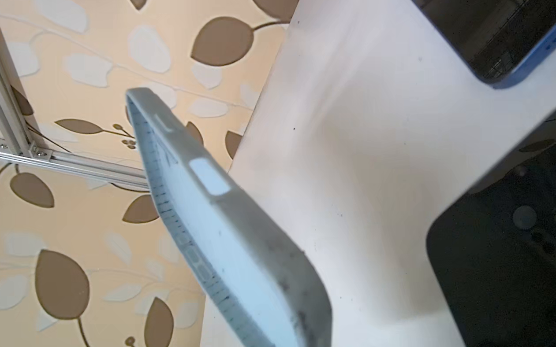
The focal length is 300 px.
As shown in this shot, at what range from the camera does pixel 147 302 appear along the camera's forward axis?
2.293ft

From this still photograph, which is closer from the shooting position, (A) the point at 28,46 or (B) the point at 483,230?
(B) the point at 483,230

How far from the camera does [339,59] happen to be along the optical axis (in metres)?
0.25

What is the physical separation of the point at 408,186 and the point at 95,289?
74.2 centimetres

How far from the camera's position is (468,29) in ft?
0.38

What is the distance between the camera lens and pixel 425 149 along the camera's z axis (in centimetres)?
13.1

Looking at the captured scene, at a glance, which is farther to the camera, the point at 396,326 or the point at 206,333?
the point at 206,333

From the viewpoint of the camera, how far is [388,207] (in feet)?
0.48

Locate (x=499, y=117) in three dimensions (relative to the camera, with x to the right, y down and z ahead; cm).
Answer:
(8.1, -1.9, 10.0)

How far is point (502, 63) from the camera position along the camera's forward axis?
3.87 inches

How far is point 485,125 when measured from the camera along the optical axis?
10.5 centimetres

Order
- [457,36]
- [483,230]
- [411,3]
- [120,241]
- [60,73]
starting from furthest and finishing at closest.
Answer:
[120,241], [60,73], [411,3], [457,36], [483,230]

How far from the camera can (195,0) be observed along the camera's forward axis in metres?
0.47

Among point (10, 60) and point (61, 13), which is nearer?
point (61, 13)

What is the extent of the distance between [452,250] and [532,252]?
2.7cm

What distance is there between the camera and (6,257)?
0.67 m

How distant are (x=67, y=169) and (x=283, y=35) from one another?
0.60 meters

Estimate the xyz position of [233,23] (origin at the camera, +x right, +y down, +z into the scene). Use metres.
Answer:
(-0.064, -0.215, 0.495)

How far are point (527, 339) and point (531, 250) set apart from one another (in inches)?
0.91

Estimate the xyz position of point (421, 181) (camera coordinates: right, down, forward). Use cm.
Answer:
(6.7, 0.4, 12.9)

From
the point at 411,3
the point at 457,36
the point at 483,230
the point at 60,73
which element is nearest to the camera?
the point at 483,230

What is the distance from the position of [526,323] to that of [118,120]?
739 mm

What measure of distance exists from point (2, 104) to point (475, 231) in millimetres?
777
